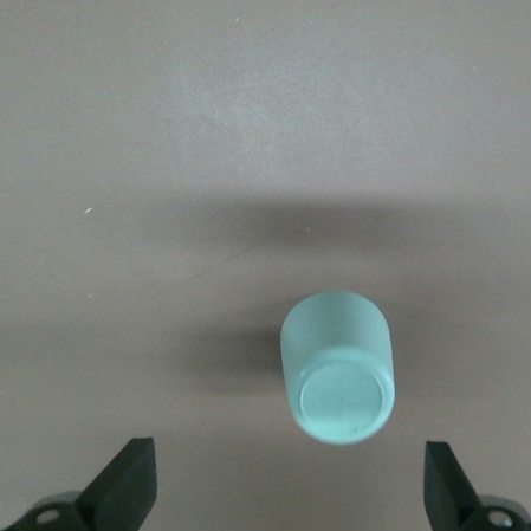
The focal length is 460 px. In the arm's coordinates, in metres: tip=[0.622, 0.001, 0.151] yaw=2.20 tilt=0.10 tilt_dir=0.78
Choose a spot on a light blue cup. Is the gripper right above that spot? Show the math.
Light blue cup: pixel (336, 345)
Spot straight below the gripper: (300, 367)
Gap right in the image ≈ 0.020 m
Gap up in the image ≈ 0.010 m
Image right, in the arm's axes = (cos(yaw), sin(yaw)) = (cos(2.20), sin(2.20)) = (-0.589, 0.808)
Image up, in the arm's axes = (-sin(yaw), cos(yaw)) = (-0.808, -0.589)
Move = gap right × image right + gap up × image up = 0.020 × (-0.589, 0.808) + 0.010 × (-0.808, -0.589) = (-0.020, 0.010) m
Goal = tip + move = (0.622, 0.001) + (-0.020, 0.010) = (0.602, 0.011) m
Distance to move = √((-0.020)² + 0.010²) = 0.022 m
Lined up (within 0.02 m)? 0.022 ≥ 0.02, so no
